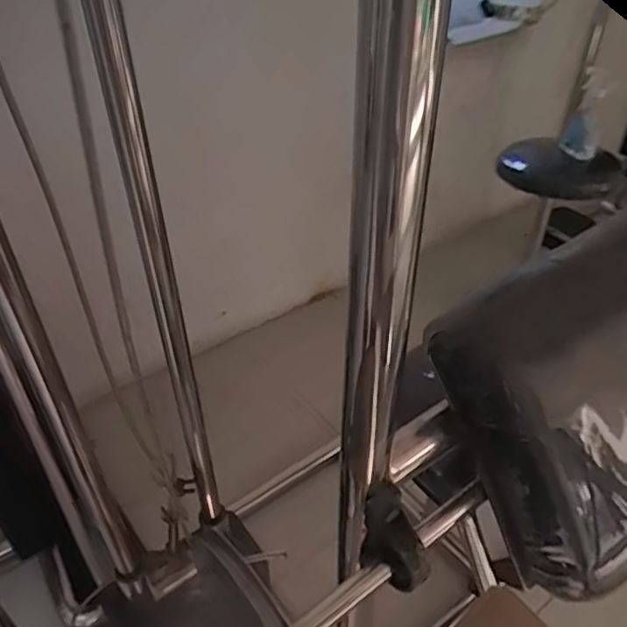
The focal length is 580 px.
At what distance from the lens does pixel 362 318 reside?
455 millimetres

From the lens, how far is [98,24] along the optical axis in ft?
1.344

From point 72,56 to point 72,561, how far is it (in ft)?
4.466

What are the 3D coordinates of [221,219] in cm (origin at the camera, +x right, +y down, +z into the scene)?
(-22.8, -23.5, 144.3)

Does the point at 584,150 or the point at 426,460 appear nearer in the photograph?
the point at 426,460

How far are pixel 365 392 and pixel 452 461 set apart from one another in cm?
55.9

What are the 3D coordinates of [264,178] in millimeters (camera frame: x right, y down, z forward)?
(-121, -337, 1441)

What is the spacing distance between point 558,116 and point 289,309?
1.478m

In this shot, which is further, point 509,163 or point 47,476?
point 509,163

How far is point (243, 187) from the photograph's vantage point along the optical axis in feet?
4.567

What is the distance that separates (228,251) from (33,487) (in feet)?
2.469

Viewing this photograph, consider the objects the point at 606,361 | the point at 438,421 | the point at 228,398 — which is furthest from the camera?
the point at 228,398

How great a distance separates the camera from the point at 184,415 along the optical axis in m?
0.667

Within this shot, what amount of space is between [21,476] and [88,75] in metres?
1.054

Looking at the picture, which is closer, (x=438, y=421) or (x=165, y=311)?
(x=165, y=311)

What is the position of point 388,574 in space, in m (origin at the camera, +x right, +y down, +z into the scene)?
(0.075, 0.261, 0.579)

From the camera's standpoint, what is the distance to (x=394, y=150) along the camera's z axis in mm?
368

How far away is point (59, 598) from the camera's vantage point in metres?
1.328

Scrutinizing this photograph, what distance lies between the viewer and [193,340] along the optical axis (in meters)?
1.919

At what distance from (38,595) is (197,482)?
0.899m

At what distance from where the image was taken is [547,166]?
1783 millimetres

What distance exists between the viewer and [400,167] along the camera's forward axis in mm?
376

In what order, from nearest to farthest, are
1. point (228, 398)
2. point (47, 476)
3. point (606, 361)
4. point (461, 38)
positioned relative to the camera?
1. point (606, 361)
2. point (47, 476)
3. point (228, 398)
4. point (461, 38)
